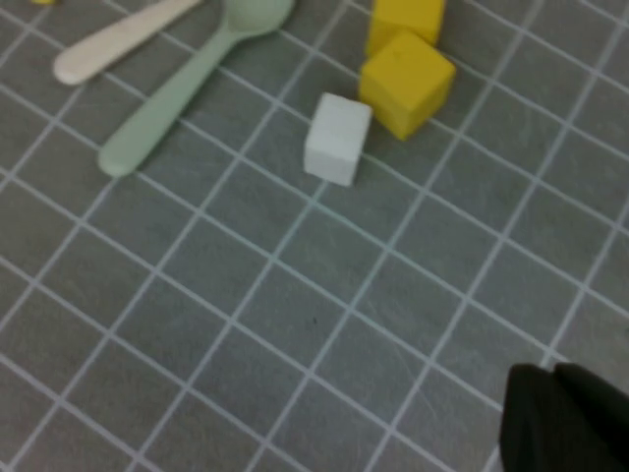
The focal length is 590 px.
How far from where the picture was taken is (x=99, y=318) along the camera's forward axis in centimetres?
31.1

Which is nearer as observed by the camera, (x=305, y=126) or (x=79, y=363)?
(x=79, y=363)

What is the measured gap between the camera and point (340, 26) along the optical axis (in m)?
0.355

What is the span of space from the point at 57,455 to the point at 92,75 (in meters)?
0.205

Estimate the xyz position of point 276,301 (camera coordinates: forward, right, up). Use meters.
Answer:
(0.315, -0.019, -0.027)

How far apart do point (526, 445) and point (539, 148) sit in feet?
0.888

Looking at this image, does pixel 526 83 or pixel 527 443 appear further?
pixel 526 83

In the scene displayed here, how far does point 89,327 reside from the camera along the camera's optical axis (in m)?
0.310

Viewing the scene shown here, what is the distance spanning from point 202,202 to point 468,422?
7.13 inches

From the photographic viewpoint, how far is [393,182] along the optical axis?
0.333 metres

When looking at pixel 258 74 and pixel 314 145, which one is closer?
pixel 314 145

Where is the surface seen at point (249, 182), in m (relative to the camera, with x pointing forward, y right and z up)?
(0.330, -0.035, 0.037)

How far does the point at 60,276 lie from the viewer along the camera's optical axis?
0.315 m

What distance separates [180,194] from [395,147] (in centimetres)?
12.3

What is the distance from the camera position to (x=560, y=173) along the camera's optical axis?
0.338m

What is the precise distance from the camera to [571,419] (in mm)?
93

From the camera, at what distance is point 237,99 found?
0.341 m
